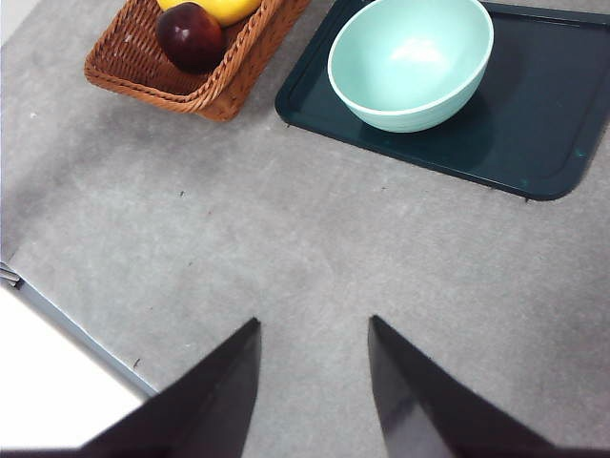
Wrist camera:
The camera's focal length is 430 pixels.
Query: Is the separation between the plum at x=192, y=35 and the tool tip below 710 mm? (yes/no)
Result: Yes
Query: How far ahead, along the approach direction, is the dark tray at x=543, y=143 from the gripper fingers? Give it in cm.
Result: That'd be 20.7 cm.
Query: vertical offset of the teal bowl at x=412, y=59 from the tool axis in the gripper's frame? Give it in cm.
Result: Move 7.3 cm up.
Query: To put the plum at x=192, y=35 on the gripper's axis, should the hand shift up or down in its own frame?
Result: You'd move up.
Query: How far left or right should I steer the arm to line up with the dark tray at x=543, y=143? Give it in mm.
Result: About 166 mm to the right.
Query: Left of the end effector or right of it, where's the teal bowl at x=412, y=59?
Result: Pretty sure it's right.
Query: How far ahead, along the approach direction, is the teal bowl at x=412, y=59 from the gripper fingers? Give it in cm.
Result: 29.3 cm from the fingertips.
